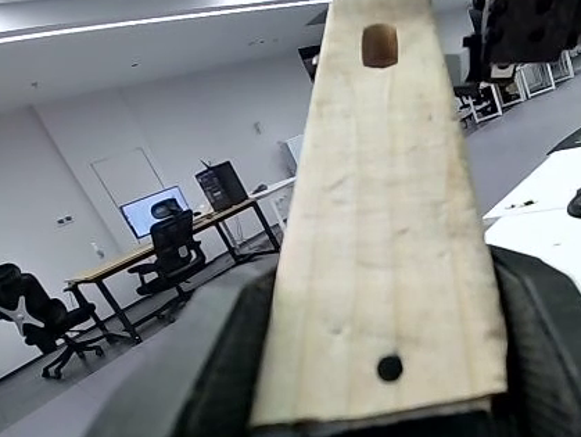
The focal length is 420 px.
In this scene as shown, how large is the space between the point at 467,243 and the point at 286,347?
3.9cm

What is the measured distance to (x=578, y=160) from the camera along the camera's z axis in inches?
33.87

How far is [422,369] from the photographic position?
0.062 meters

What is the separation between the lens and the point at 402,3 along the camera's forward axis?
0.114m

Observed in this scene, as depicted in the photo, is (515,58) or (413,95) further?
(515,58)

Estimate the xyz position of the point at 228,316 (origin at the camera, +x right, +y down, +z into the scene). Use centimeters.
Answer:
(-1.0, 1.6, 7.0)

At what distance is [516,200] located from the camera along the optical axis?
81.7 centimetres

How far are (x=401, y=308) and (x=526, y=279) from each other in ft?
0.074

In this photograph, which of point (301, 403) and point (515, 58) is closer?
point (301, 403)

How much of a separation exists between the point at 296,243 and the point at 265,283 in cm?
1.0

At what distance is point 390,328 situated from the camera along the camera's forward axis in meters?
0.068

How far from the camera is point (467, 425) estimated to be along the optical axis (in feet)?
0.190

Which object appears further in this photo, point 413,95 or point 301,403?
point 413,95

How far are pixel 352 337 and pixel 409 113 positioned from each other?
2.18 inches

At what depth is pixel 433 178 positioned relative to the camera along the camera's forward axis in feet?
0.282

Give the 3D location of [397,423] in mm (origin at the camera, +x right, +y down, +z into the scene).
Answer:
(16, 31, 60)

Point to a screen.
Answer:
[140, 215]

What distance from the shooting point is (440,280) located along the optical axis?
0.234ft
